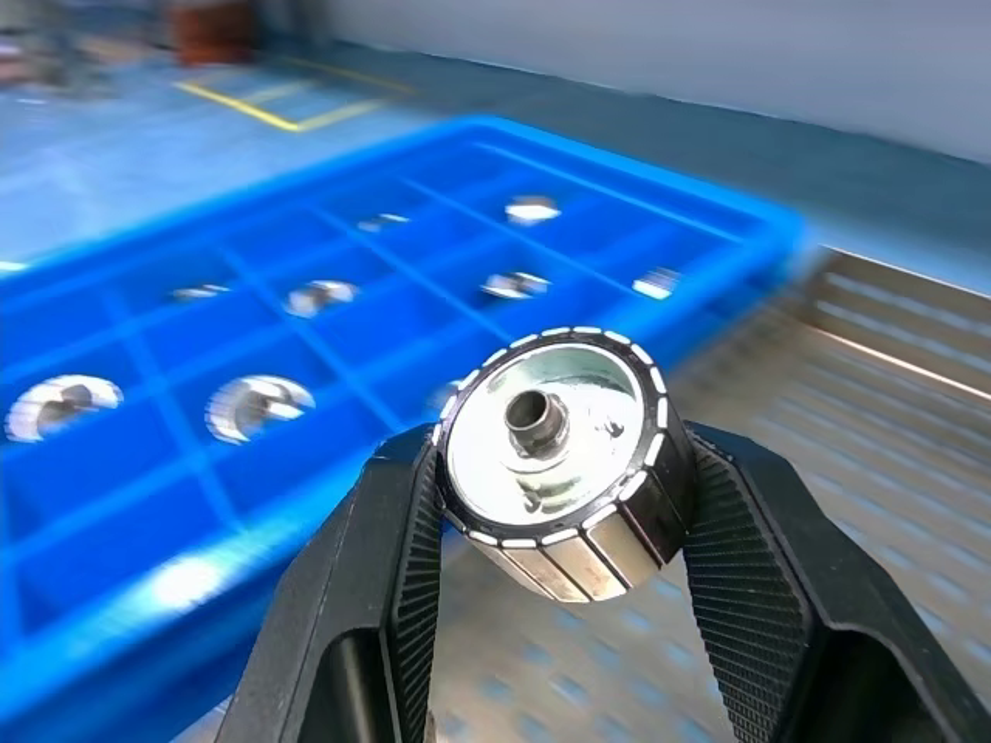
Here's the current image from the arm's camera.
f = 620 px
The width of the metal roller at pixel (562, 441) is 3cm.
